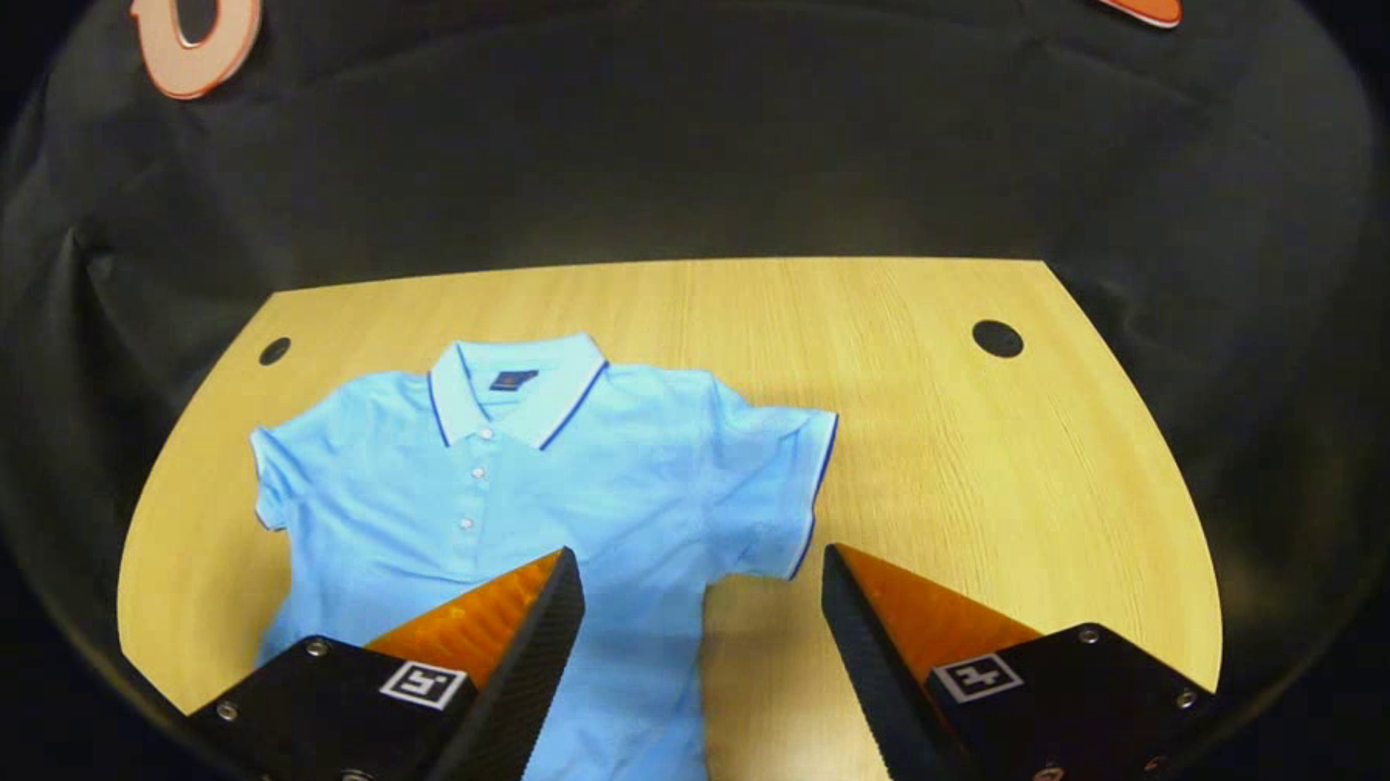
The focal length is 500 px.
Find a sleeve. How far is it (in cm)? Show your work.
Location: (767, 454)
Opposite edges: (702, 471), (814, 498)
Size in pixels = √((814 - 702)² + (498 - 471)²) = 115 px
Physical size ≈ 7.8 cm
Distance from the camera = focal length · physical size / size in pixels = 500 · 7.8 / 115 = 33.9 cm
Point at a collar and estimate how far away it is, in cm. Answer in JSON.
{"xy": [540, 416], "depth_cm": 37.1}
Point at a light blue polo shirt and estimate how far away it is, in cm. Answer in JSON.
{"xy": [498, 459], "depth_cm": 34.7}
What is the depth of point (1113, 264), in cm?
42.8
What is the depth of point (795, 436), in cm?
34.4
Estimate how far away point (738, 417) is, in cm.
36.4
